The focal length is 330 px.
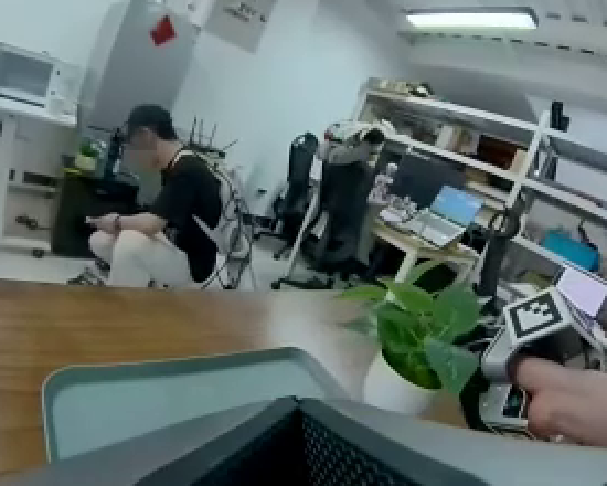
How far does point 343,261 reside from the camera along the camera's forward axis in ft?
6.678

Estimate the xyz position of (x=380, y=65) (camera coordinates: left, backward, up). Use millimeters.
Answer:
(-932, -3657, 2134)

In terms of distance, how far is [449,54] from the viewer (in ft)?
11.637

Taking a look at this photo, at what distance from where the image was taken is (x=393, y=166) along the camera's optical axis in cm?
282.2

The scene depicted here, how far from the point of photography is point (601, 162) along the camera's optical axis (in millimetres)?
2089

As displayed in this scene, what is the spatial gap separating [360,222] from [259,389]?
5.391 feet

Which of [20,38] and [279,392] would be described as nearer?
[279,392]

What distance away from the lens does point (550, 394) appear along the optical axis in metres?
0.253

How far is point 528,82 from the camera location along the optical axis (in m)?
2.906

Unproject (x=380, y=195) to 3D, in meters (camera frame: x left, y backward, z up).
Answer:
(-0.666, -2.815, 0.408)

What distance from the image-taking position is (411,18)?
266.6cm

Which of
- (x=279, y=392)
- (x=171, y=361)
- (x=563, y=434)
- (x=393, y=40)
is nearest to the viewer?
(x=563, y=434)

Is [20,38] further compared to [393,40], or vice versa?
[393,40]

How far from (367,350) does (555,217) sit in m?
2.803

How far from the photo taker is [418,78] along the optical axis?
13.676 feet

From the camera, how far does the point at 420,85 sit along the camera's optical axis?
130.15 inches

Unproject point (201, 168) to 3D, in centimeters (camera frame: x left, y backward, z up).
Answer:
(42.6, -134.6, 30.9)

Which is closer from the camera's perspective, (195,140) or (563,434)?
(563,434)

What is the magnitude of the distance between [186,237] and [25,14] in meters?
2.080

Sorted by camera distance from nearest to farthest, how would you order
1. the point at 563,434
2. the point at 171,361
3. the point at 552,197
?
1. the point at 563,434
2. the point at 171,361
3. the point at 552,197

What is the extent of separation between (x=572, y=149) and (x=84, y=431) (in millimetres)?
3187

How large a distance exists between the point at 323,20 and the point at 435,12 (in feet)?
3.542

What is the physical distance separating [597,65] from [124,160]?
4099 millimetres
